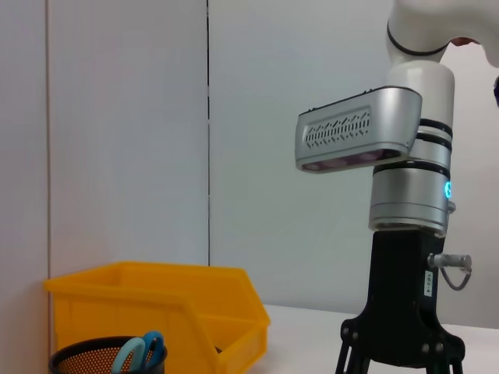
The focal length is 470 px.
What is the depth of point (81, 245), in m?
0.597
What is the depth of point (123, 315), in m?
0.489
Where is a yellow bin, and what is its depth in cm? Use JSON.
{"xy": [205, 308], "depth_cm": 59.4}
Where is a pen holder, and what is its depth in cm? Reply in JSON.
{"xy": [92, 356], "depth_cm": 37.5}
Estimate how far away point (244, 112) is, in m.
0.881
